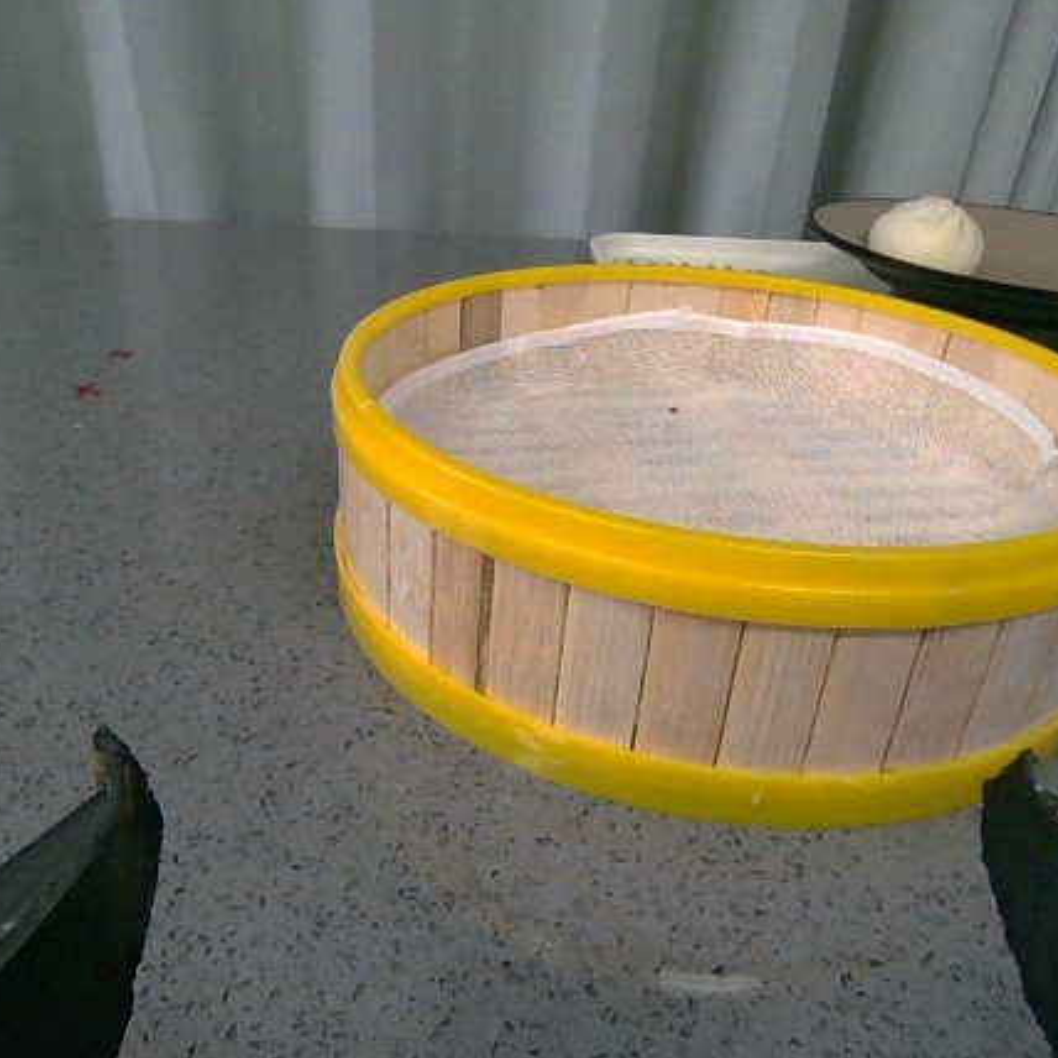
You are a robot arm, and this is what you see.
Mirror this picture across its vertical midline: is the cream-white pleated bun now left or right of centre? Answer: Left
A vertical line starts at the photo's centre and slides sideways. To cross the cream-white pleated bun before reaching a side edge, which way should it slide, left or right? Answer: Right
